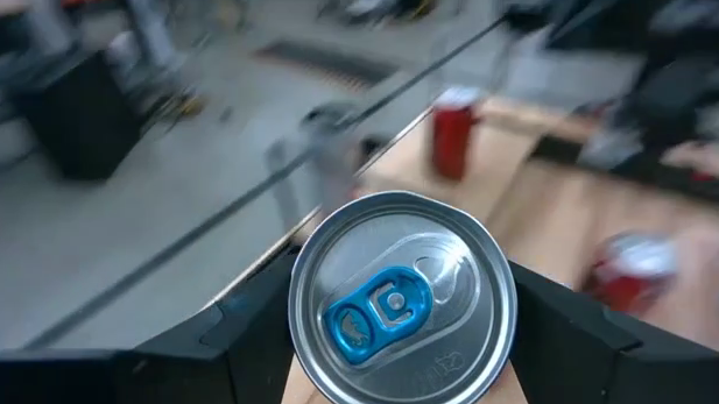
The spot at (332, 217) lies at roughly 0.1 m from the camera.
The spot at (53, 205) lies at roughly 2.0 m from the camera.
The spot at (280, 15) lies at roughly 4.5 m from the camera.
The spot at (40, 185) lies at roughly 2.1 m from the camera.
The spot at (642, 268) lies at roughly 0.3 m from the camera.
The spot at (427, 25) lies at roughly 4.1 m from the camera.
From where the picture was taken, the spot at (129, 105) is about 2.4 m away.
